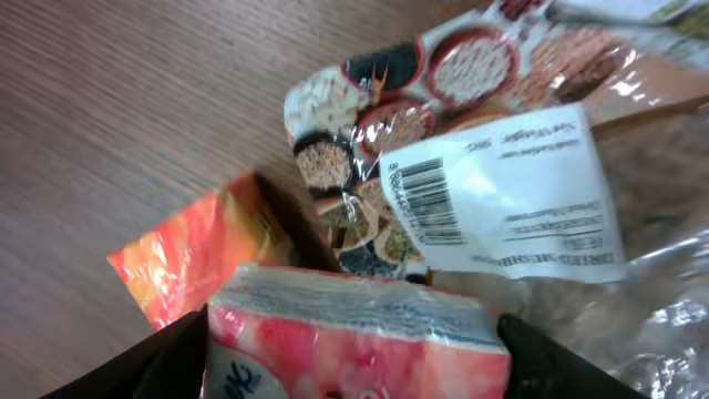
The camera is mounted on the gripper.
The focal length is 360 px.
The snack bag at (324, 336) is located 0.9 in from the end effector's fingertips.
